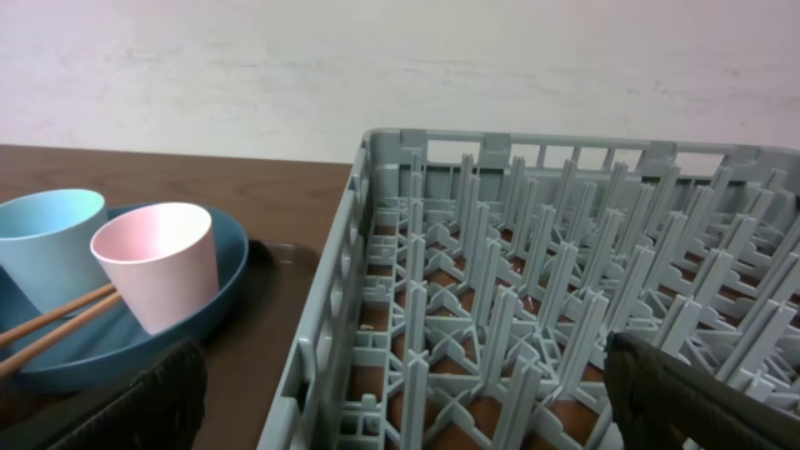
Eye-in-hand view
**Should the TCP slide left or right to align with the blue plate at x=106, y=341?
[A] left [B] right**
A

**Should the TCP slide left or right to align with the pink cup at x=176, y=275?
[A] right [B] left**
B

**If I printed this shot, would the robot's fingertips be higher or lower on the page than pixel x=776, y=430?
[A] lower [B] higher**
B

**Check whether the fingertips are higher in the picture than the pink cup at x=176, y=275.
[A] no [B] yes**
A

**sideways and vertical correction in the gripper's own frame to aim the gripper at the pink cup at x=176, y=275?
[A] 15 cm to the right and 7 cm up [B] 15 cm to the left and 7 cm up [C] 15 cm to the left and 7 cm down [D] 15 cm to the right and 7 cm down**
C

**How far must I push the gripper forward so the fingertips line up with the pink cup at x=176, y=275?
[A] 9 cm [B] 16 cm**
B

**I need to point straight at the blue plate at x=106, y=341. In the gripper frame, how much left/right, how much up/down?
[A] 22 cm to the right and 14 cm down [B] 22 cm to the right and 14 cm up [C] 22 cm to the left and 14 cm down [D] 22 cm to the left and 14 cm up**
C

